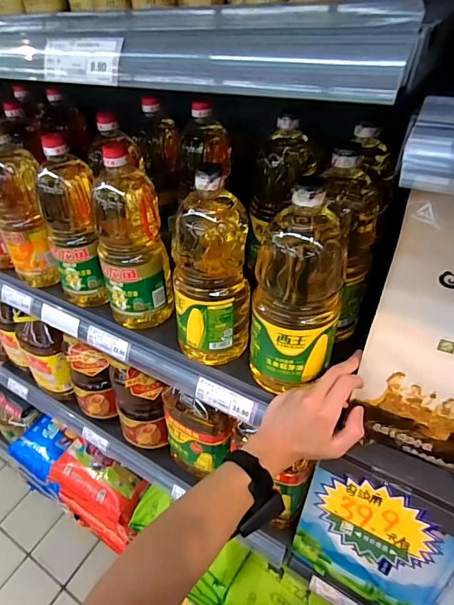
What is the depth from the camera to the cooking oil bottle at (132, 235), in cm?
64.6
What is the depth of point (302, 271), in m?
0.45
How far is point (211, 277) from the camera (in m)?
0.52
